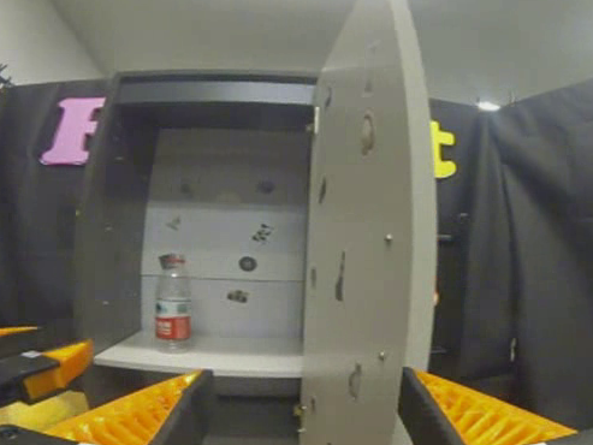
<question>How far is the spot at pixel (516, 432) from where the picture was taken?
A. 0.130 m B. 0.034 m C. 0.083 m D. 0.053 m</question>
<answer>C</answer>
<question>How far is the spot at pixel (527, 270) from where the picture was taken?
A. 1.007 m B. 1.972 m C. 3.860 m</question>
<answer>A</answer>
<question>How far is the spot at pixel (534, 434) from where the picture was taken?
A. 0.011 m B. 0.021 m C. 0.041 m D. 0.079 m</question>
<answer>D</answer>
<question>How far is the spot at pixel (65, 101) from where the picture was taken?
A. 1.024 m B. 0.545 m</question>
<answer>A</answer>
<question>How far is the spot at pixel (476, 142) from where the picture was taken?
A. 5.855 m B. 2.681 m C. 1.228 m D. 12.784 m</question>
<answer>C</answer>
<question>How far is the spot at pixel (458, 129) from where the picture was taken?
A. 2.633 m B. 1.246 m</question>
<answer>B</answer>
